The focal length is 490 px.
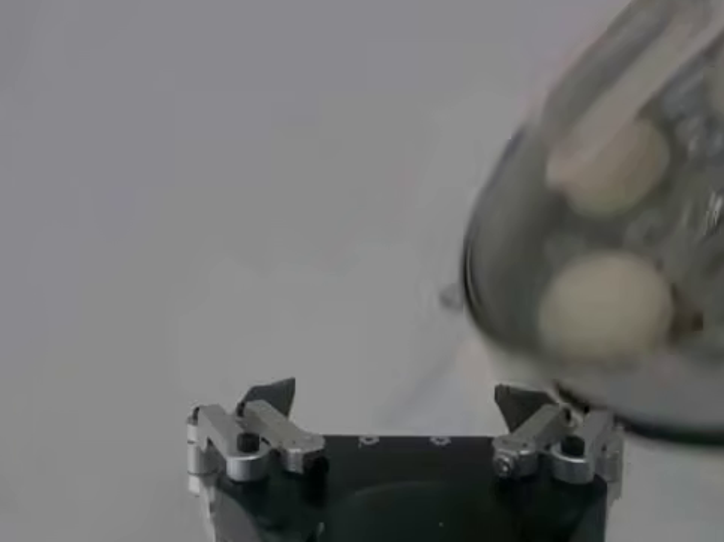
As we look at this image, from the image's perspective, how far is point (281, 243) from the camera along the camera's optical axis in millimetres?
582

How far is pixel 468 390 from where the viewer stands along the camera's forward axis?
56.1cm

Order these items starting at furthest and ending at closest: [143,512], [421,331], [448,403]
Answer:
[143,512] → [421,331] → [448,403]

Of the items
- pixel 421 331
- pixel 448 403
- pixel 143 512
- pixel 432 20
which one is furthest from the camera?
pixel 143 512

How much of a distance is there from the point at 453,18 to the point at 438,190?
0.18 m

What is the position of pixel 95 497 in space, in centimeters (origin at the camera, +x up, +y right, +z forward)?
(-31.8, -37.4, 69.0)

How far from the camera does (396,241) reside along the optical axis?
601 millimetres

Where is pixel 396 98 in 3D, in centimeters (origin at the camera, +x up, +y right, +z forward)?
(18.8, 3.8, 53.6)

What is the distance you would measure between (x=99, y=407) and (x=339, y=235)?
38.3 cm

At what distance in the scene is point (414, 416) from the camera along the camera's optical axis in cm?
60.4

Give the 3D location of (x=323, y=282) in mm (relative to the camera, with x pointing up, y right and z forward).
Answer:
(-14, -48, 607)

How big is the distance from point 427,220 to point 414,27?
21.2 centimetres

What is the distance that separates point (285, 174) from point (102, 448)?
1.463 feet

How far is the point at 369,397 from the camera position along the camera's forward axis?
656 millimetres

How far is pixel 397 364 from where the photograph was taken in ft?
2.12

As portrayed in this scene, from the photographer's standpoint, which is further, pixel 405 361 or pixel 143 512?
pixel 143 512

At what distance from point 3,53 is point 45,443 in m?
0.48

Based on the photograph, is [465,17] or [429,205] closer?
[465,17]

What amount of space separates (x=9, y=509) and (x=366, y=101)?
0.73m

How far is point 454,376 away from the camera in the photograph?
59.4cm

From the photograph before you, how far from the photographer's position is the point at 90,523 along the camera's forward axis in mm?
707

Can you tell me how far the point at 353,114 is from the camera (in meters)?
0.54
